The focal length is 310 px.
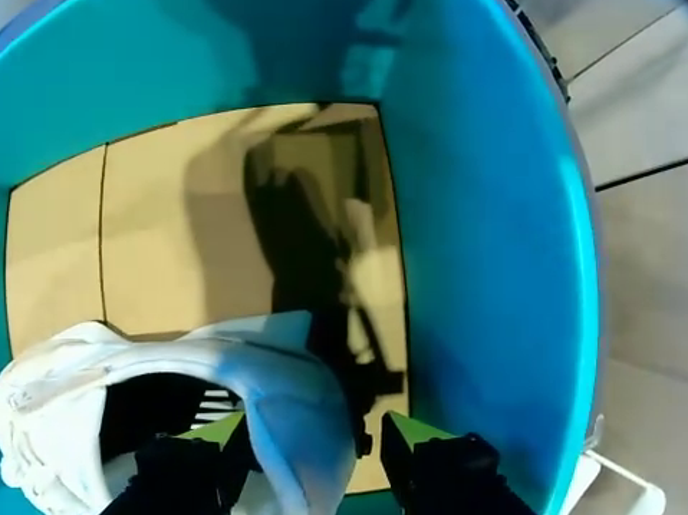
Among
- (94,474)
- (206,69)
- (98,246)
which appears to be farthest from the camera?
(98,246)

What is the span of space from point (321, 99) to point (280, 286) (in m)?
0.134

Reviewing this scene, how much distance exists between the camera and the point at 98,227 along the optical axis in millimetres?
171

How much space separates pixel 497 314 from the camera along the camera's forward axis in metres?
0.096

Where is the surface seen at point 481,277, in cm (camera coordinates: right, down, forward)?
(5.2, 0.6, 10.6)

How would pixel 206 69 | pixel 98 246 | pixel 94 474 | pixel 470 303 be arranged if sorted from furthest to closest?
pixel 98 246 > pixel 206 69 > pixel 470 303 > pixel 94 474

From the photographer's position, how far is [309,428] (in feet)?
0.266

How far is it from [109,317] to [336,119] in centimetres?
21.3

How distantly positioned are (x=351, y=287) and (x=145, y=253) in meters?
0.140

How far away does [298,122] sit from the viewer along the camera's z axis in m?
0.197

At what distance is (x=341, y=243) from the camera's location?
0.190 meters

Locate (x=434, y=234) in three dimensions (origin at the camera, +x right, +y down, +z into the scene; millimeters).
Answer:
(45, -12, 146)

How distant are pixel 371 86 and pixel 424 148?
0.253 ft

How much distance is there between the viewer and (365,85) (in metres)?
0.184

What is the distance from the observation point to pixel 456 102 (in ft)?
0.348

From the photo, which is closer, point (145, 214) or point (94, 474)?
point (94, 474)

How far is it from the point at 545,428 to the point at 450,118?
4.66 inches

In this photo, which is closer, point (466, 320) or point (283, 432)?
point (283, 432)

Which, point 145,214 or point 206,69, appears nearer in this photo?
point 206,69

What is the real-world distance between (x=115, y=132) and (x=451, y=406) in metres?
0.287

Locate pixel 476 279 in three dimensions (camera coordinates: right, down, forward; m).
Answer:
(0.051, 0.007, 0.110)

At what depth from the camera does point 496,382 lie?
94mm

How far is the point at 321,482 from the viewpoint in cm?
6.6
